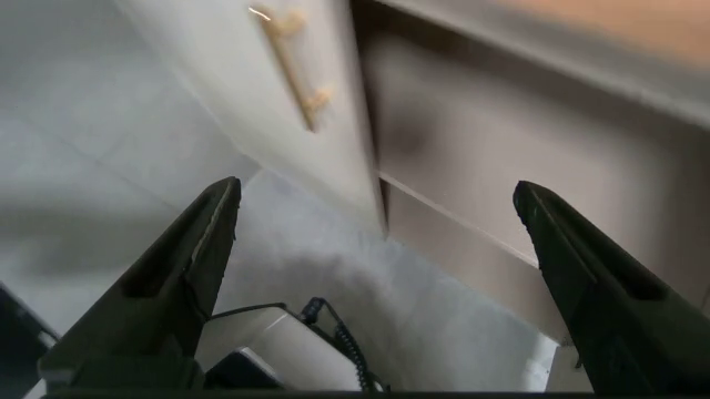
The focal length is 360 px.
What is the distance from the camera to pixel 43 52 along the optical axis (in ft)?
1.472

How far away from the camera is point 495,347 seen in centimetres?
73.0

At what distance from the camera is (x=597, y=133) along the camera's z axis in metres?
0.468

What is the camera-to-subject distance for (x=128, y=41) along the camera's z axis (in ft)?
1.701

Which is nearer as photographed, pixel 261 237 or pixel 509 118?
pixel 509 118

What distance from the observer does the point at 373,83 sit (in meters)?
0.539

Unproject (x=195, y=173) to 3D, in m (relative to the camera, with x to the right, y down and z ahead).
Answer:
(-0.332, -0.055, 0.763)

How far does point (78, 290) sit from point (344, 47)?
760mm

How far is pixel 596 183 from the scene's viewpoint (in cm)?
44.8

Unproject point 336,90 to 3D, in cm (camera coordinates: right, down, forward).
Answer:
(-1.5, -9.8, 32.4)

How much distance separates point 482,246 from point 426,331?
0.227 meters

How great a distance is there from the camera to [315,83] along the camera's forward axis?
332 mm

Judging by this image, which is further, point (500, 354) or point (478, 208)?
point (500, 354)

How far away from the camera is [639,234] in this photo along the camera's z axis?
41.9 cm

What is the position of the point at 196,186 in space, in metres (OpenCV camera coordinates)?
(-0.341, -0.028, 0.788)

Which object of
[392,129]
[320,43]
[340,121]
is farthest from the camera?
[392,129]

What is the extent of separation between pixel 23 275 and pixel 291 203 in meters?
0.533

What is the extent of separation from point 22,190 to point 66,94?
0.161m

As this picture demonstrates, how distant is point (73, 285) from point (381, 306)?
622 mm

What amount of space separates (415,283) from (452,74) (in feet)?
1.548

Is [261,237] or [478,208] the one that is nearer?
[478,208]

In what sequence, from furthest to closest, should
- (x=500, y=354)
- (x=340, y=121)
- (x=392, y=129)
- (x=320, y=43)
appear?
(x=500, y=354) → (x=392, y=129) → (x=340, y=121) → (x=320, y=43)

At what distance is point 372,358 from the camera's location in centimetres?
79.2
